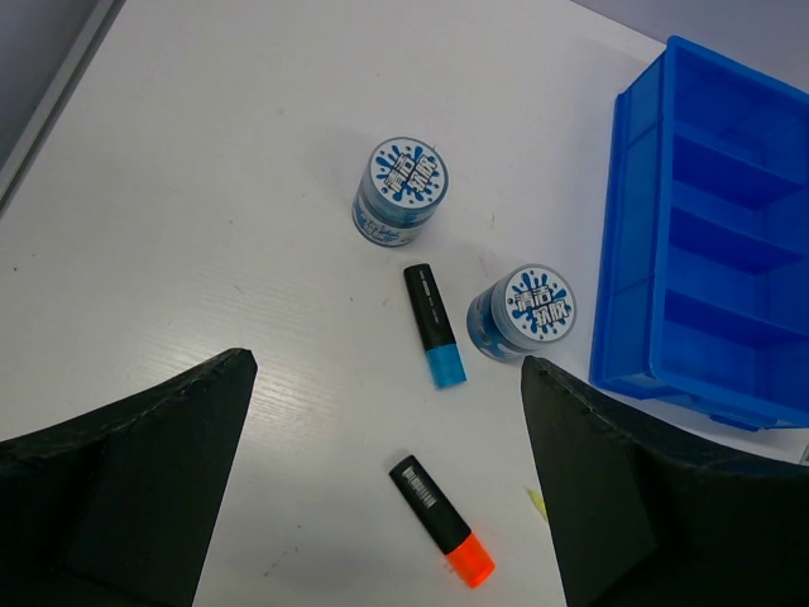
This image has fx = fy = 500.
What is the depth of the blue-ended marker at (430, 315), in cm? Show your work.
Real size ≈ 10.3 cm
Edge pixels: (416, 266), (451, 384)
Apparent size = √((451 - 416)² + (384 - 266)²) = 123 px
Distance = focal length × real size / apparent size = 500 × 10.3 / 123 = 41.9 cm
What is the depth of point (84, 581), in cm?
7.6
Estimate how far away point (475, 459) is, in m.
0.401
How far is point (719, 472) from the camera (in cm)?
6.1
